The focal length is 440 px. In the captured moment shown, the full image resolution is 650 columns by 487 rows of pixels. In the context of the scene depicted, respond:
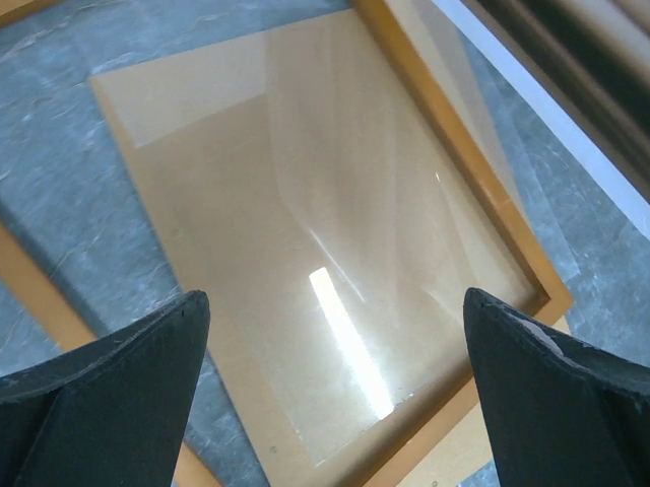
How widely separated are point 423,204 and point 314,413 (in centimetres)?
19.1

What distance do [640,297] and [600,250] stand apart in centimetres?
7.4

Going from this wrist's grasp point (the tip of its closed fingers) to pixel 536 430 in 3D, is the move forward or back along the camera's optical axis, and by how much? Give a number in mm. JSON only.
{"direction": "back", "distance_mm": 57}

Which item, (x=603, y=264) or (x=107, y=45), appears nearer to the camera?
(x=107, y=45)

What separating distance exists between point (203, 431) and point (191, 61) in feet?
0.883

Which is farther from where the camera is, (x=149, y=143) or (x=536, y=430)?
(x=149, y=143)

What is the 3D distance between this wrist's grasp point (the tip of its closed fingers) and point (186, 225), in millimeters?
199

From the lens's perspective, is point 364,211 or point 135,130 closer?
point 135,130

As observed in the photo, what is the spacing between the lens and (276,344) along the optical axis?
1.083ft

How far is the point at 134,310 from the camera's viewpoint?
30.6 cm

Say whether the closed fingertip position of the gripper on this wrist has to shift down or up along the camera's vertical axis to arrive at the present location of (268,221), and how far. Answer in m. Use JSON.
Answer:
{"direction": "up", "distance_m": 0.036}

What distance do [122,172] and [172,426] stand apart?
0.238 m

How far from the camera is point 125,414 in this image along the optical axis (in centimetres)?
9.2

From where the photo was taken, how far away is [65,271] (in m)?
0.296

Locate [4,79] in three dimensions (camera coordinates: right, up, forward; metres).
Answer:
(-0.210, 0.107, 0.292)

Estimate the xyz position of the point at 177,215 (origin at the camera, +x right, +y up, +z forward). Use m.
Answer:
(-0.105, 0.020, 0.316)

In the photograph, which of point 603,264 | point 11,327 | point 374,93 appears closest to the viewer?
point 11,327

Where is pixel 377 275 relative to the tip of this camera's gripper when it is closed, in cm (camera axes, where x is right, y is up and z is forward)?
(3.9, -0.7, 20.7)

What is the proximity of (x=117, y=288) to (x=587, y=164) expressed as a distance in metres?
0.443

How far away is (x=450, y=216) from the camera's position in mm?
378

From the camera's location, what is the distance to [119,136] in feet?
1.012

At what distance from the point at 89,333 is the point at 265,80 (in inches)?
8.55

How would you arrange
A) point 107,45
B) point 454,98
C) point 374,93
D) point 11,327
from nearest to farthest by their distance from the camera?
point 11,327 < point 107,45 < point 374,93 < point 454,98

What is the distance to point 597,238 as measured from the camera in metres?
0.434

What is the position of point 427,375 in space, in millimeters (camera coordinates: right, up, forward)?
(86, -111, 364)

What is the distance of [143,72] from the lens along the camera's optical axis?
1.035 ft

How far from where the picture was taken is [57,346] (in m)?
0.292
